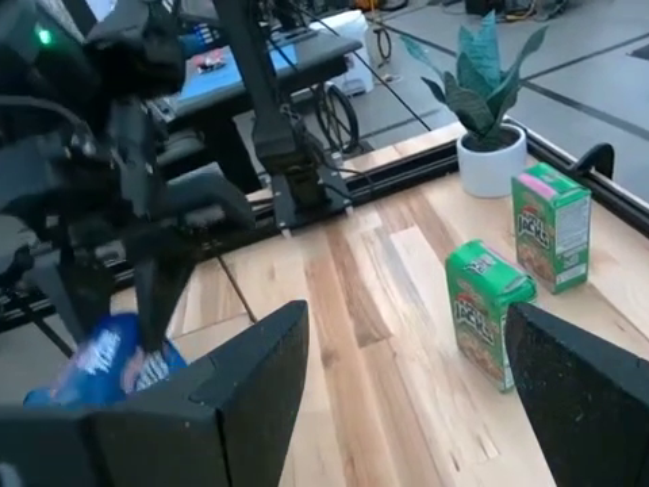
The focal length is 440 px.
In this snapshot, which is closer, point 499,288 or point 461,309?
point 499,288

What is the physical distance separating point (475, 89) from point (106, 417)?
0.626m

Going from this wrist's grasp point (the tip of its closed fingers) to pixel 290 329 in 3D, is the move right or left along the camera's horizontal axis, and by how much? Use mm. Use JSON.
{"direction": "left", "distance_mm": 29}

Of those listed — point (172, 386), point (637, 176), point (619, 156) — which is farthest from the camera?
point (619, 156)

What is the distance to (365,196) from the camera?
74.1 cm

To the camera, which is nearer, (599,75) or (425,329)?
(425,329)

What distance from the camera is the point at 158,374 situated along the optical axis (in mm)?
296

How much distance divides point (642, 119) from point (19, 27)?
2.989 meters

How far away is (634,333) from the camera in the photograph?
1.283ft

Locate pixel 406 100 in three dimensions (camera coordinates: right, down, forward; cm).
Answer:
(66.8, -115.2, 349.9)

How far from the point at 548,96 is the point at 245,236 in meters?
2.997

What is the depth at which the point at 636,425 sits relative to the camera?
5.7 cm

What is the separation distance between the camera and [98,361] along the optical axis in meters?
0.263

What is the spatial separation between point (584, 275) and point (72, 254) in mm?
478

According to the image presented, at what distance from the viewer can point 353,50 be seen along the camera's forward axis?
1164mm

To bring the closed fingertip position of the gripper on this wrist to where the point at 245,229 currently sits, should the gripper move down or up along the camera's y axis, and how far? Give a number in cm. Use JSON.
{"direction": "up", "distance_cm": 3.0}

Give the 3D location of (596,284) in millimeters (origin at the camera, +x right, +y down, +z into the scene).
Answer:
(299, 45, 450)

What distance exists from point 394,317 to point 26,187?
1.219 feet

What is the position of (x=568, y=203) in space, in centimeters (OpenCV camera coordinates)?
(23.2, -3.8, 39.4)

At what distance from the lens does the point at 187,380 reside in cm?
6.8

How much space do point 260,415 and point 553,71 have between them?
3976mm

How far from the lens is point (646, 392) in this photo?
58mm

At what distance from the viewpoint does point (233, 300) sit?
0.640 m

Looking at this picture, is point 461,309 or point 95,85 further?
point 461,309

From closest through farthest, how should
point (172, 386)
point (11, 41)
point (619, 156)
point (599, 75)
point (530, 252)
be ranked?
point (172, 386) → point (11, 41) → point (530, 252) → point (619, 156) → point (599, 75)

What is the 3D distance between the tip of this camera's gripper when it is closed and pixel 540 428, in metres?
0.037

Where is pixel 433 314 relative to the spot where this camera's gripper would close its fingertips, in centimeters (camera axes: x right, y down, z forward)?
(10.5, 6.3, 38.9)
